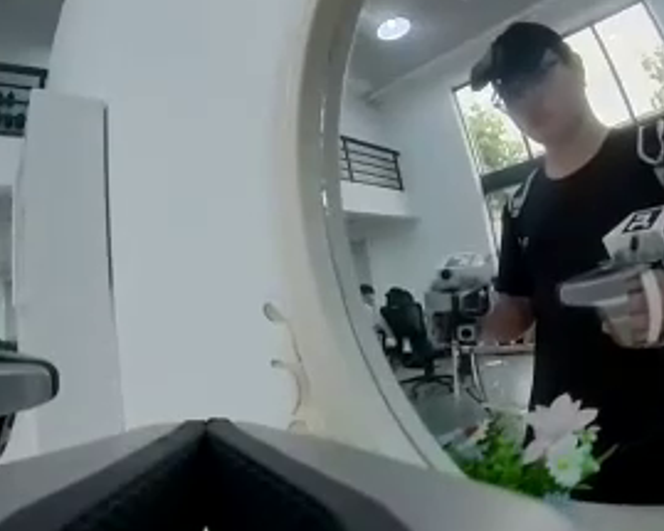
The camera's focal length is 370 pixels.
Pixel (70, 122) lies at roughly 91 centimeters from the camera.
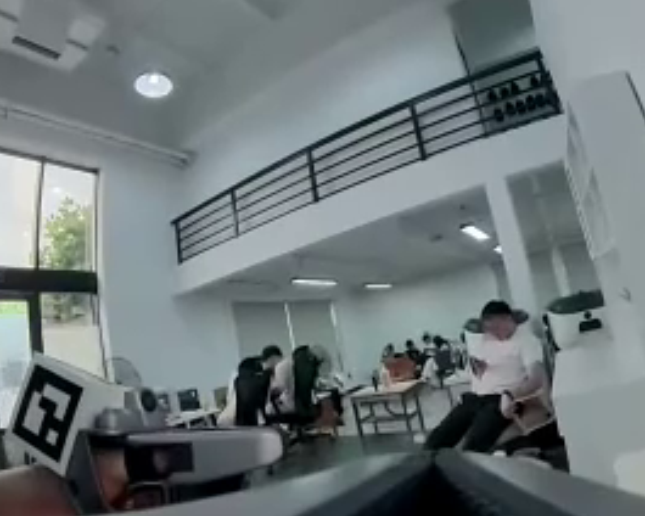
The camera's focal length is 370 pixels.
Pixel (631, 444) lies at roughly 92 centimeters from the camera.
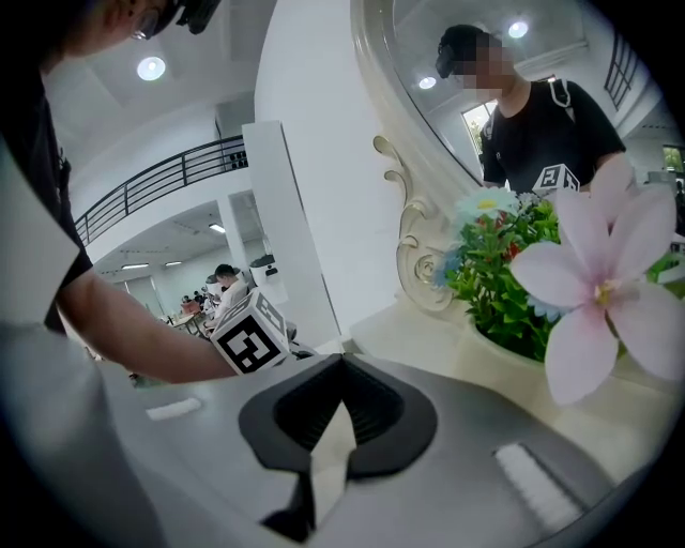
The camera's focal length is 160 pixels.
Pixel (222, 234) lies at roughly 367 centimeters from the camera.
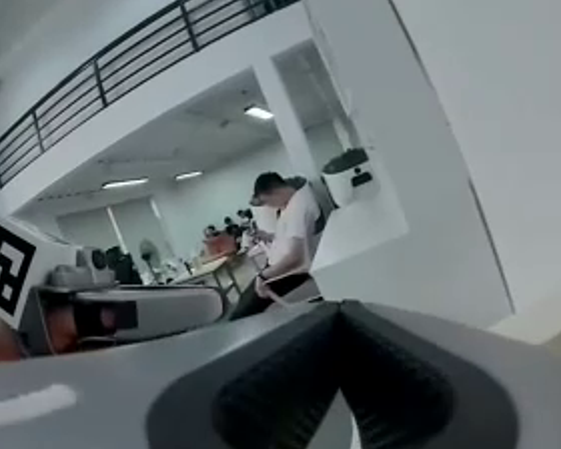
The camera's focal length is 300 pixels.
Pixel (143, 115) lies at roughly 348 centimeters from the camera.
